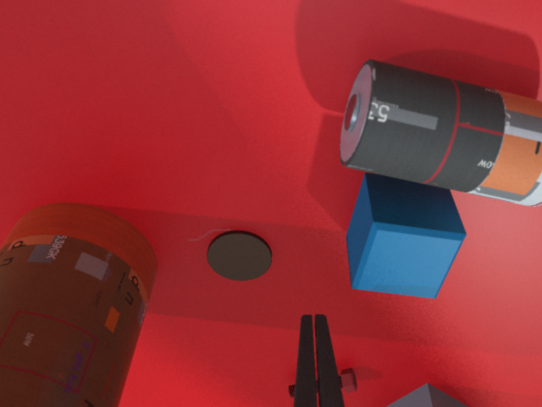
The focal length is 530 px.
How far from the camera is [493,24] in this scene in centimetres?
12.5

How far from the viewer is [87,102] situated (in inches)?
5.64

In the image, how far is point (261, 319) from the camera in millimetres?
194

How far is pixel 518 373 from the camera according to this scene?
0.209m

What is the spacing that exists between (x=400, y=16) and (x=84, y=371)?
0.113 metres

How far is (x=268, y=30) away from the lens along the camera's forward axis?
129 mm

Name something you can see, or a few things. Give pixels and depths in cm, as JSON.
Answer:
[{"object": "battery", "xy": [456, 135], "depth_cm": 11.6}, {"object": "cube", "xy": [402, 236], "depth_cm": 13.5}, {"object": "coin", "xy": [239, 255], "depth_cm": 17.2}]

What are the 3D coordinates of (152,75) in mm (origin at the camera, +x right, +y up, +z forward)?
(-30, 33, 138)

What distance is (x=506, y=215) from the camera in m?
0.160

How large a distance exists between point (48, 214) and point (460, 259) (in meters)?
0.129

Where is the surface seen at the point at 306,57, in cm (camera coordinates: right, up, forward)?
(0.9, 3.6, 13.3)

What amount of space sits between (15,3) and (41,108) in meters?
0.028

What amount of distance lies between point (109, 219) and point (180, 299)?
0.139 ft

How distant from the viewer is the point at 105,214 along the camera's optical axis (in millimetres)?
164

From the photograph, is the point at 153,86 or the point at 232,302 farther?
the point at 232,302

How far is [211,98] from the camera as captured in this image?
14.1cm
